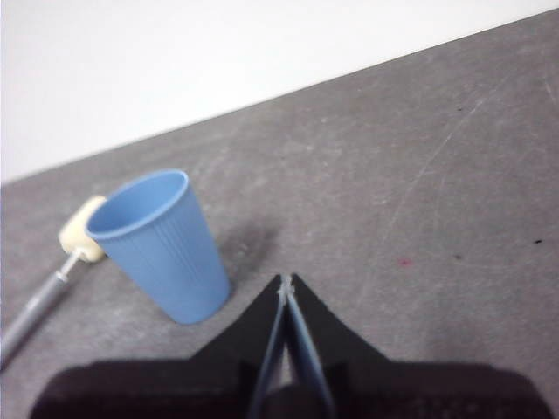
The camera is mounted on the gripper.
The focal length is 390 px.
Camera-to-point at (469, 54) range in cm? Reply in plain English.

Roughly 58.5 centimetres.

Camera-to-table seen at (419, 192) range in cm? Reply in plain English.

Roughly 35.7 centimetres.

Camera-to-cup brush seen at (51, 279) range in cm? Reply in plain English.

Roughly 42.2 centimetres.

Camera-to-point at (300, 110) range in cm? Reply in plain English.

Roughly 64.7 centimetres.

